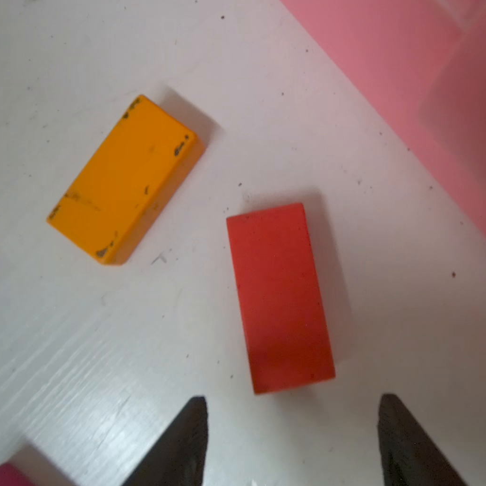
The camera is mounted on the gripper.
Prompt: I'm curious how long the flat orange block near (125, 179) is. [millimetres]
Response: around 58 millimetres

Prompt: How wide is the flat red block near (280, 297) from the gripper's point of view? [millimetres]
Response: It's about 30 millimetres across.

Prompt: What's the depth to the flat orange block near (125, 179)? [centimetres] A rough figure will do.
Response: Depth: 12 centimetres.

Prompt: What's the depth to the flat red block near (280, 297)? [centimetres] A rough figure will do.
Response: Estimated at 11 centimetres.

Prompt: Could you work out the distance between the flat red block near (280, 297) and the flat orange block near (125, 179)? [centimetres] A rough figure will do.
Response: It's about 7 centimetres.

